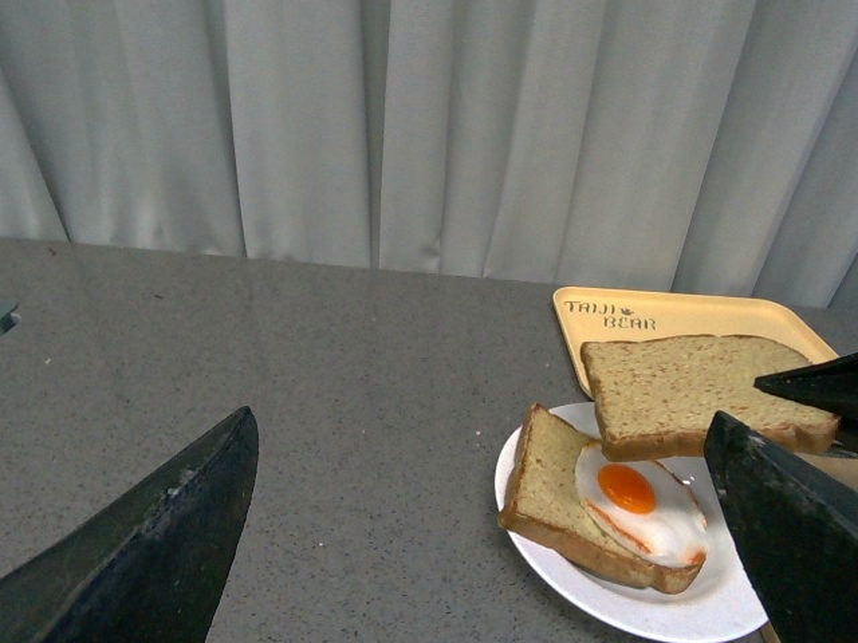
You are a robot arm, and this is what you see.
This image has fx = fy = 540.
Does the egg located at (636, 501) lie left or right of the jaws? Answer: right
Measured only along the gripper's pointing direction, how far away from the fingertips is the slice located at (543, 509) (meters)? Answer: 0.169 m
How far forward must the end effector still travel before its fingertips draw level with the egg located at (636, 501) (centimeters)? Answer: 18.2 cm
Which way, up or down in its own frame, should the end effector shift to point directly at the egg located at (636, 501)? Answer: down
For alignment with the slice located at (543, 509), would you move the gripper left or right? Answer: right
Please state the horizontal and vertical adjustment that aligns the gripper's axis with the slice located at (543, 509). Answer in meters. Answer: 0.067 m to the right and 0.215 m down
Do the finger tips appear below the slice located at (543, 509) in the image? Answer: no
